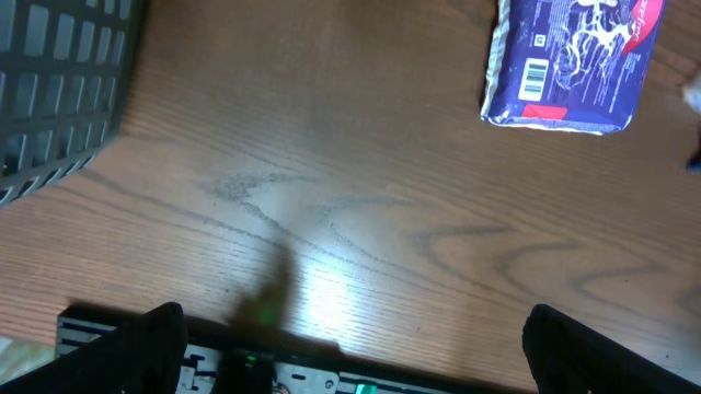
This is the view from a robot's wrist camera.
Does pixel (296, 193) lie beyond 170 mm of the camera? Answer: Yes
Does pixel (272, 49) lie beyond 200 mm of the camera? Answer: Yes
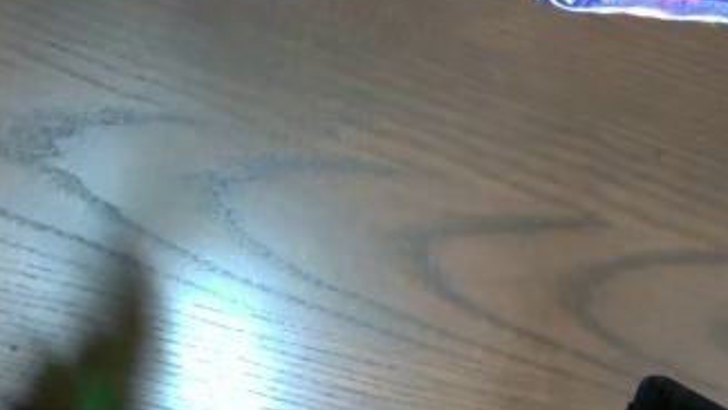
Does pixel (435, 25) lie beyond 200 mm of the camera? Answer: Yes
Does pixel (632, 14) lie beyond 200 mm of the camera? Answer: Yes
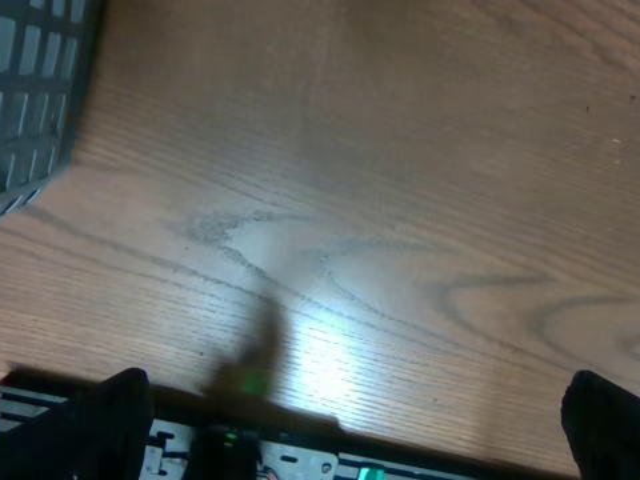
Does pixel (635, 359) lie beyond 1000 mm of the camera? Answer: No
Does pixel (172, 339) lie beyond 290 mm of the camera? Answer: Yes
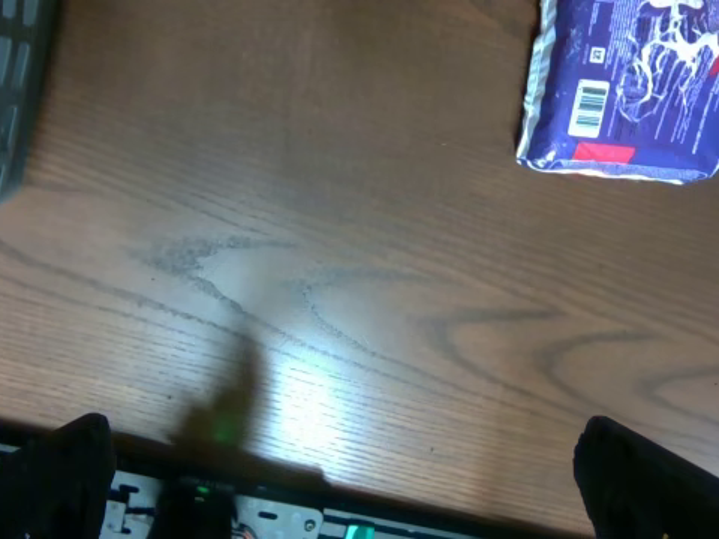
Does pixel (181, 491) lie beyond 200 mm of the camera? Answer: Yes
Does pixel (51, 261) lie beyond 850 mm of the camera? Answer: No
